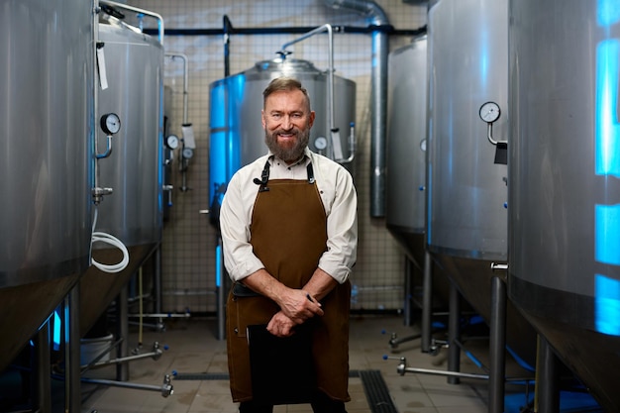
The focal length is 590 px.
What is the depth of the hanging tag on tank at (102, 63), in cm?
231.2
